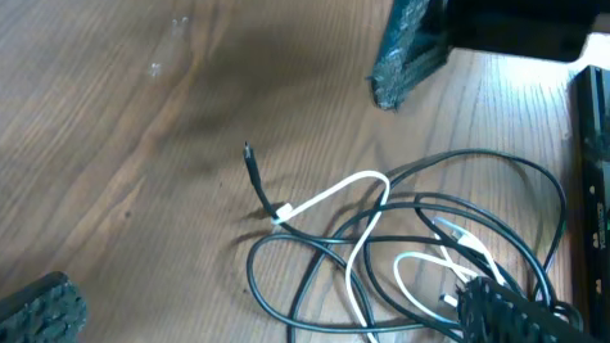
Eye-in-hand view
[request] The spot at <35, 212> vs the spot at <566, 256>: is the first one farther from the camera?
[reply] no
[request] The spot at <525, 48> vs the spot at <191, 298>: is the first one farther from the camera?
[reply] no
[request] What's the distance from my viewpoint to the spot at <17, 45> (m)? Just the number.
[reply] 0.371
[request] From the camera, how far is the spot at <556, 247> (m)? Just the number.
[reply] 0.383
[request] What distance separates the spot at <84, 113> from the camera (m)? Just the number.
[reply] 0.355
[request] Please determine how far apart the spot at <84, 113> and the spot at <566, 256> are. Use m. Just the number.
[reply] 0.448
